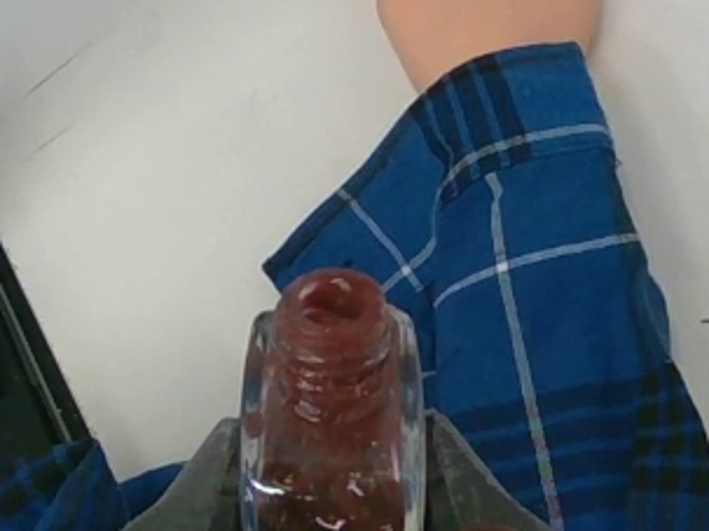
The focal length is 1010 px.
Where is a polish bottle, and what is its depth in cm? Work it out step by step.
Pixel: (331, 412)
Opposite edges: (242, 463), (422, 463)
Apparent size = 422 − 242 = 180 px
Real size ≈ 2.1 cm
Distance = focal length × real size ÷ apparent size = 1010 × 2.1 ÷ 180 = 11.8 cm
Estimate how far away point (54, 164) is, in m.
0.491
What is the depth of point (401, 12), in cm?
39.8
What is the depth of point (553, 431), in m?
0.295
